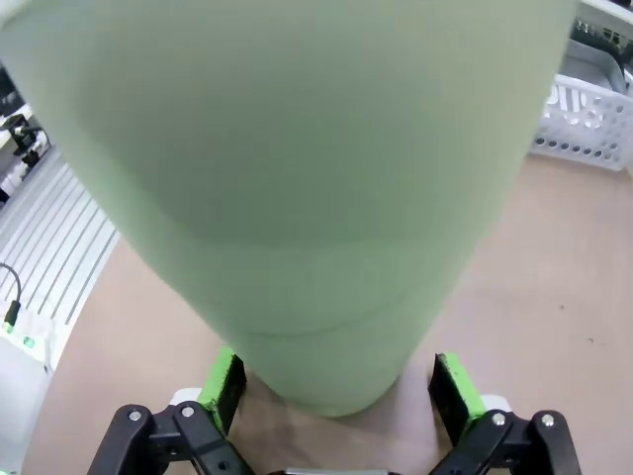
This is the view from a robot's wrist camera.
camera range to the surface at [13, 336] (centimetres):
25.4
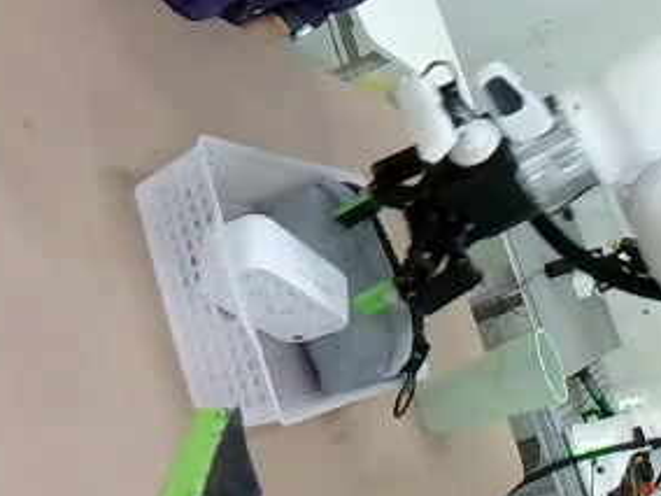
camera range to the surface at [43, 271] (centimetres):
51.8
